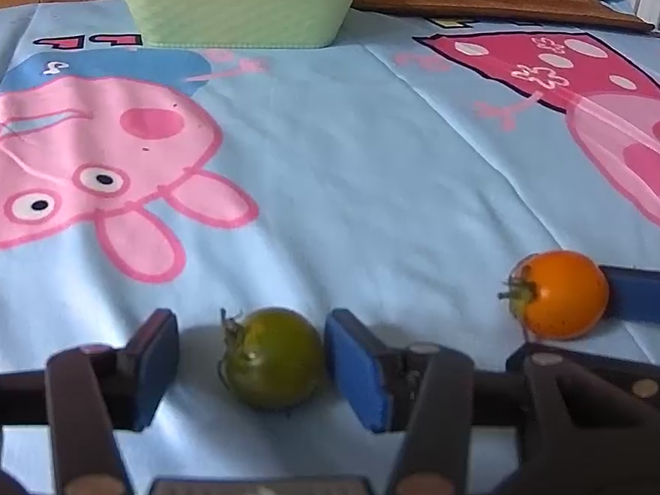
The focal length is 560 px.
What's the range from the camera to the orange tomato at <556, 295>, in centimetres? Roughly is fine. Looks like 16 centimetres.
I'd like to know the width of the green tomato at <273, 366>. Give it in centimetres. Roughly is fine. I'd put it at 3 centimetres.
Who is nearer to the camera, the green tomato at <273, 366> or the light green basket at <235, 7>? Looks like the green tomato.
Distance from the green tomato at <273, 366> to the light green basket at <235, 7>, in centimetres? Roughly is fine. Approximately 26 centimetres.
